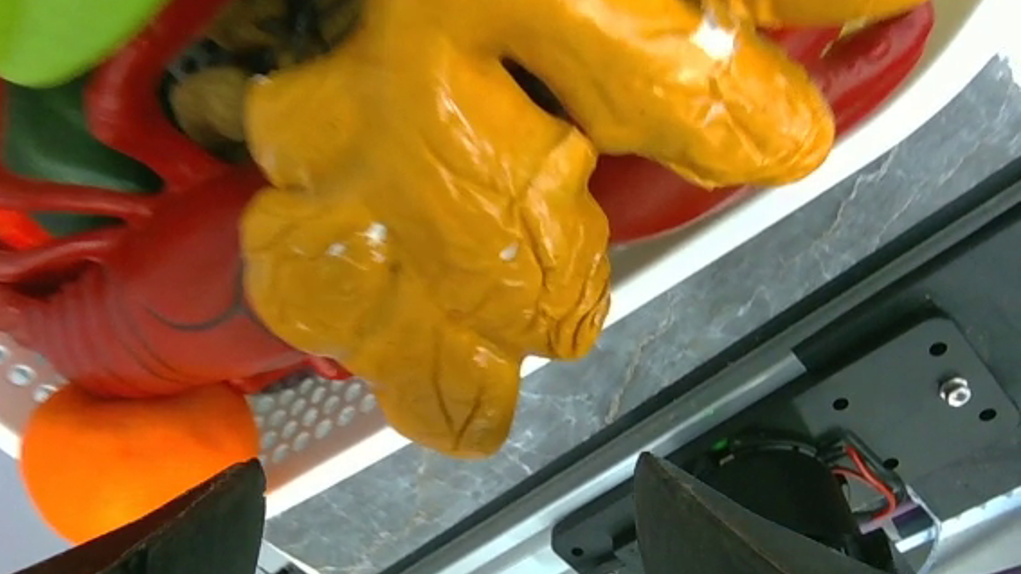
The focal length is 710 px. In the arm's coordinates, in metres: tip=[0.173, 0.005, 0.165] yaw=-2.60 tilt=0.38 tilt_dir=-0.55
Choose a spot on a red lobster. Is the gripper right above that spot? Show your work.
Red lobster: at (141, 299)
Spot straight below the gripper: (452, 454)
Error right in the picture ~ -0.085 m
Error up in the picture ~ 0.021 m
Picture right, in the arm's axes = (cos(yaw), sin(yaw)) = (cos(-2.60), sin(-2.60)) = (-0.857, -0.516)
Picture up, in the arm's axes = (-sin(yaw), cos(yaw)) = (0.516, -0.857)
Move = error right * picture right + error up * picture up = -0.085 * (-0.857, -0.516) + 0.021 * (0.516, -0.857) = (0.084, 0.026) m
Target = tip + move = (0.173, 0.005) + (0.084, 0.026) = (0.257, 0.031) m
Length of the move = sqrt(0.084**2 + 0.026**2) = 0.088 m
Lined up (within 0.02 m)? 0.088 >= 0.02, so no
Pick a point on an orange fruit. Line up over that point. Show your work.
Orange fruit: at (130, 461)
Spot straight below the gripper: (452, 454)
Error right in the picture ~ -0.103 m
Error up in the picture ~ -0.035 m
Picture right, in the arm's axes = (cos(yaw), sin(yaw)) = (cos(-2.60), sin(-2.60)) = (-0.857, -0.516)
Picture up, in the arm's axes = (-sin(yaw), cos(yaw)) = (0.516, -0.857)
Move = error right * picture right + error up * picture up = -0.103 * (-0.857, -0.516) + (-0.035) * (0.516, -0.857) = (0.070, 0.083) m
Target = tip + move = (0.173, 0.005) + (0.070, 0.083) = (0.243, 0.088) m
Length of the move = sqrt(0.070**2 + 0.083**2) = 0.109 m
Already lined up (within 0.02 m)? 0.109 >= 0.02, so no
